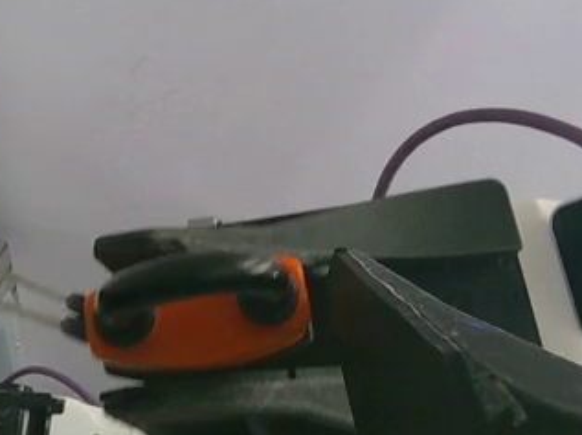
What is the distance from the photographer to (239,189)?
77.8 cm

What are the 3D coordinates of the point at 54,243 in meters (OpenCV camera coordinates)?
(-0.274, 0.031, 0.808)

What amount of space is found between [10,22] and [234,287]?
662mm

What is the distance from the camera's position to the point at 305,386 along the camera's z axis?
0.530 feet

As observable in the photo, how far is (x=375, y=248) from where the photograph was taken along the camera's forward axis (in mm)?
193

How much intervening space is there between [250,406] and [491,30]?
632 millimetres

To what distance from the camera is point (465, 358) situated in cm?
9.4

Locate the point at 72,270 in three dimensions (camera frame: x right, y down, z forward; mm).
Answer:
(-257, 63, 826)

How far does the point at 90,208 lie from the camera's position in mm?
788

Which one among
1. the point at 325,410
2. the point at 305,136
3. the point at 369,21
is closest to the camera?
the point at 325,410

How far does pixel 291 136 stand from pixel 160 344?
0.629m

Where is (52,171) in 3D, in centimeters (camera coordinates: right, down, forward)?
(-26.3, -5.0, 76.6)

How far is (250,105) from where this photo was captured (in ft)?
2.429

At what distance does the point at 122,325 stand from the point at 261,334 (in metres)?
0.026

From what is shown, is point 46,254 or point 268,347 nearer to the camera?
point 268,347

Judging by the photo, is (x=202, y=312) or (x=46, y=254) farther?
(x=46, y=254)

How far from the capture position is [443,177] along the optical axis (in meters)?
0.771

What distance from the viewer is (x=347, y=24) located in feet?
2.320

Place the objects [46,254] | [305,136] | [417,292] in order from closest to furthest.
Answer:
[417,292] < [305,136] < [46,254]

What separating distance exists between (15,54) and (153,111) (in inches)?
6.14

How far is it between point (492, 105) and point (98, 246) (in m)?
0.653

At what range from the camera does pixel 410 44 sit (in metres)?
0.715

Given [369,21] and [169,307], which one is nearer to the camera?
[169,307]
